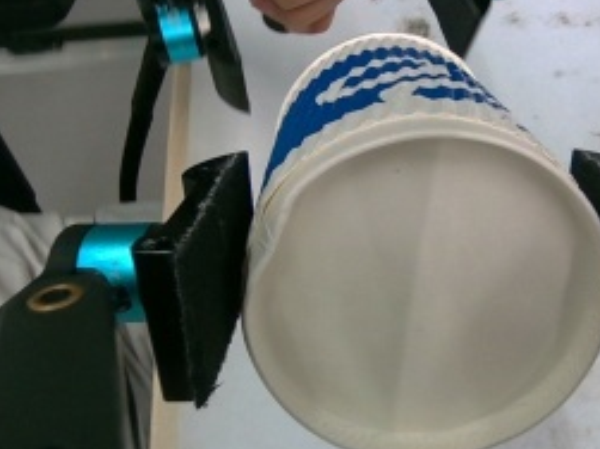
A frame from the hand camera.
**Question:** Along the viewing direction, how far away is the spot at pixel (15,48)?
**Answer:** 1462 millimeters.

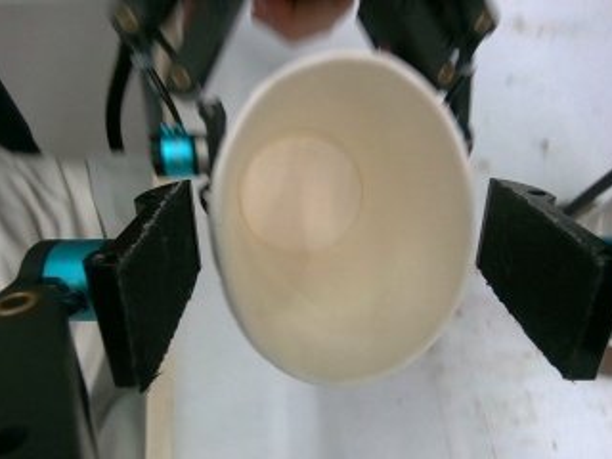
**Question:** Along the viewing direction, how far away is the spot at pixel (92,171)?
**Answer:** 379 millimeters.

